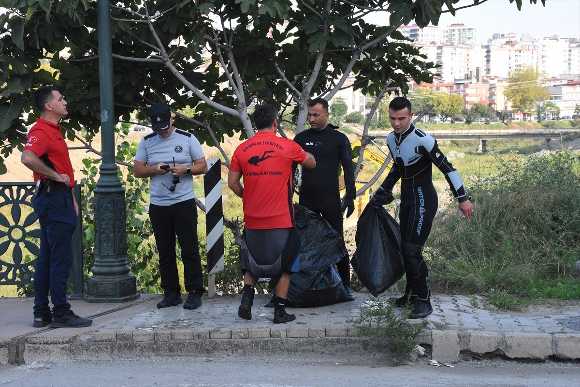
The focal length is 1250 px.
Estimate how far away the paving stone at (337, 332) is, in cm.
982.0
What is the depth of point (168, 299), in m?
12.016
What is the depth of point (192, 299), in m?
11.766
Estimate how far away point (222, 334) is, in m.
9.914
